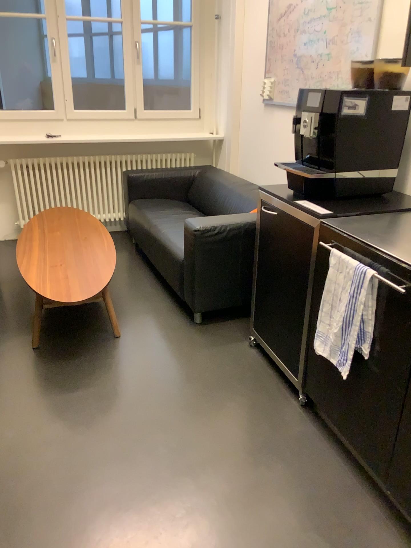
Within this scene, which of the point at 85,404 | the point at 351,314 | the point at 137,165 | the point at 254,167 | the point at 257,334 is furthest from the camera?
the point at 137,165

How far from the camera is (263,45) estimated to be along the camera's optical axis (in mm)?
3250

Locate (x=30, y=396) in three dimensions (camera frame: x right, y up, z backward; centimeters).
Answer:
(-82, -60, -211)

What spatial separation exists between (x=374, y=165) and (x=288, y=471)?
4.30 ft

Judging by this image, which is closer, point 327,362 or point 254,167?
point 327,362

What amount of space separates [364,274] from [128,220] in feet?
9.06

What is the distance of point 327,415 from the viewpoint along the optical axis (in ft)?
6.16

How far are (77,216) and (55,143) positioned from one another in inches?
32.0

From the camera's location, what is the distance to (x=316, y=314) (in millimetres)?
1738

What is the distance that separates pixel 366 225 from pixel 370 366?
521mm

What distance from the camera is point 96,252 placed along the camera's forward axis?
273 centimetres

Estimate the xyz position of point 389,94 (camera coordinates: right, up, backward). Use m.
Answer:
(0.77, 0.73, -1.88)

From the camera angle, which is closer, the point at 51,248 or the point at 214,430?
the point at 214,430

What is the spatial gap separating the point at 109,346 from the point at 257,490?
118 cm

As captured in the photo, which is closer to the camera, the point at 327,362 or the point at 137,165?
the point at 327,362

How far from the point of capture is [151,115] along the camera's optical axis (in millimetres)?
4367

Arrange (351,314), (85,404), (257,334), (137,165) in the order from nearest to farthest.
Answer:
(351,314)
(85,404)
(257,334)
(137,165)

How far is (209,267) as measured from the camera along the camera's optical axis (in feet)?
8.47

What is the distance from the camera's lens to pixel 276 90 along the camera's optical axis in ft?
10.2

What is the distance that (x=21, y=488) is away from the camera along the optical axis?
5.36ft

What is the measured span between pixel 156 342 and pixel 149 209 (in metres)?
1.50

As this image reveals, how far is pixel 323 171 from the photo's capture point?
194 centimetres

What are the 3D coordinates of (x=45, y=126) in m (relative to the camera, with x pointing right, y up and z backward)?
(-1.40, 1.24, -3.95)
